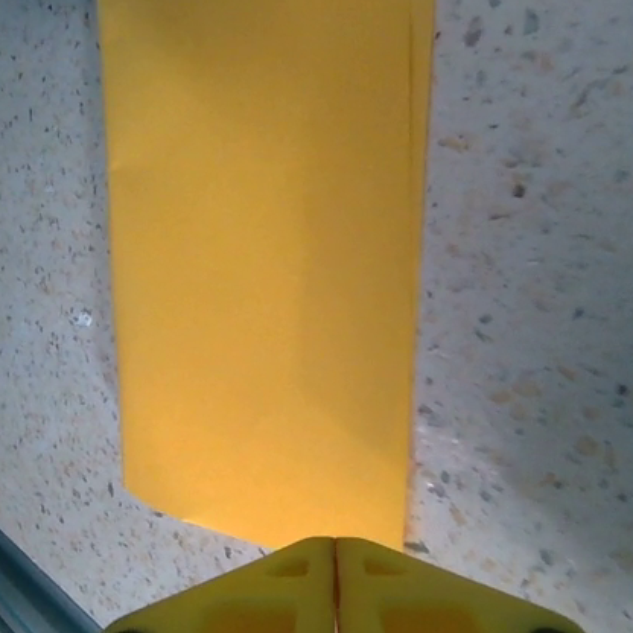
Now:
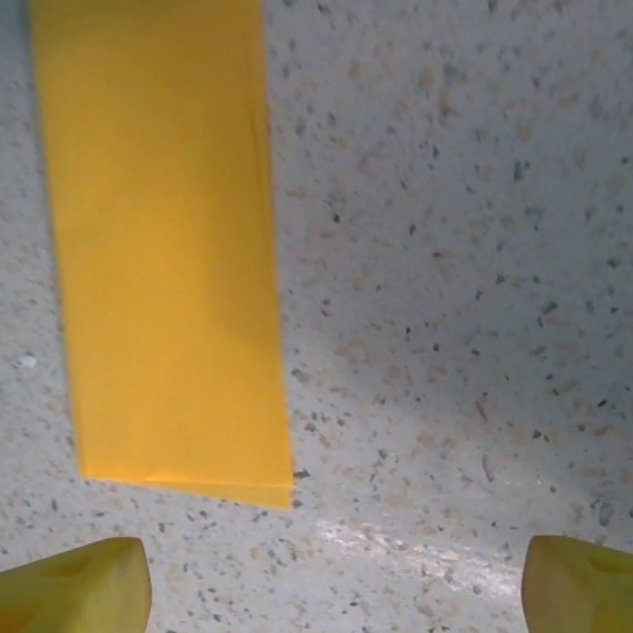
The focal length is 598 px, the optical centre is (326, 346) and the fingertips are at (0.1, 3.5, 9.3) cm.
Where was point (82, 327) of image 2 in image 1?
[133, 303]
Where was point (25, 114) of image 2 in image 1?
[84, 1]
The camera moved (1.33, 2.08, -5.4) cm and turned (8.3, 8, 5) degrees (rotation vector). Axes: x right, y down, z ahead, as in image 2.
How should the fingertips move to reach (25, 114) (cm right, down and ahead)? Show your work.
In image 1: (84, 1)
Lens distortion: small
Without the rotation = (84, 1) rotated by (-8.3, -8, -5) degrees = (-25, 114)
Shift in x = -25 − 25 = -50 px
Pixels from centre = -25 − 326 = -351 px
Depth = (focal length × move right − pixels from centre × move ahead) ÷ shift = (598 × 1.33 − (-351) × (-5.4)) ÷ (-50) = (795.34 − 1895.4) ÷ (-50) = -1100.06 ÷ (-50) = 22.0 cm
Right of the camera ≈ -11.2 cm
Down from the camera ≈ -8.7 cm
Offset = (right, down, depth) − fingertips = (-11.2, -8.7, 22.0) − (0.1, 3.5, 9.3) = (-11.3, -12.2, 12.7) cm
Between the fingers? no
